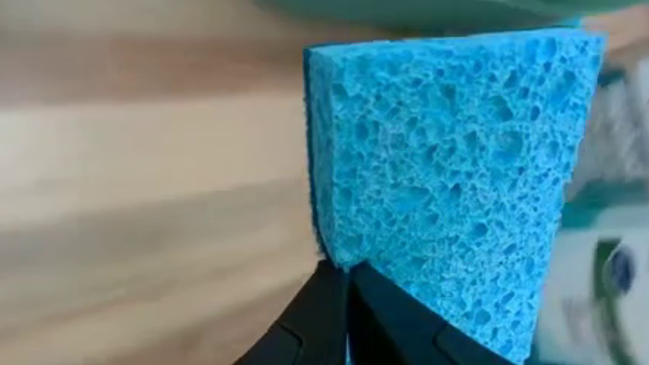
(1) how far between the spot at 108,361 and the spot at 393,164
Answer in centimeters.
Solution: 15.0
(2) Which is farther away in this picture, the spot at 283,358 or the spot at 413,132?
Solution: spot at 413,132
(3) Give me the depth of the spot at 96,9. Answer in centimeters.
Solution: 20.0
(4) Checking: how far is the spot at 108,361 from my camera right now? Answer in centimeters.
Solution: 18.4
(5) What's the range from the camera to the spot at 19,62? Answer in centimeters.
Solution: 18.0
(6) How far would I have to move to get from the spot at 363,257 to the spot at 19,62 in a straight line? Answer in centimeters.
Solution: 15.9
